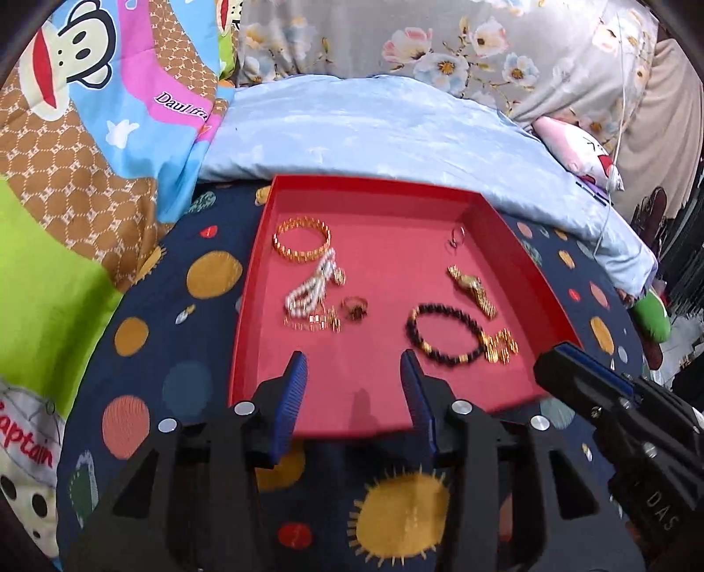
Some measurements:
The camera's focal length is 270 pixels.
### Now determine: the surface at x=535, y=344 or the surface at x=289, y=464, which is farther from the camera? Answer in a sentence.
The surface at x=535, y=344 sits farther back.

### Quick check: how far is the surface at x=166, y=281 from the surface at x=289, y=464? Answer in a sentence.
I'd say 7.5 inches.

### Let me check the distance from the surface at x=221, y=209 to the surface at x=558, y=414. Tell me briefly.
Looks like 16.1 inches.

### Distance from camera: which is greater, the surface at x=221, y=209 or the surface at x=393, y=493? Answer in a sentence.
The surface at x=221, y=209 is farther.

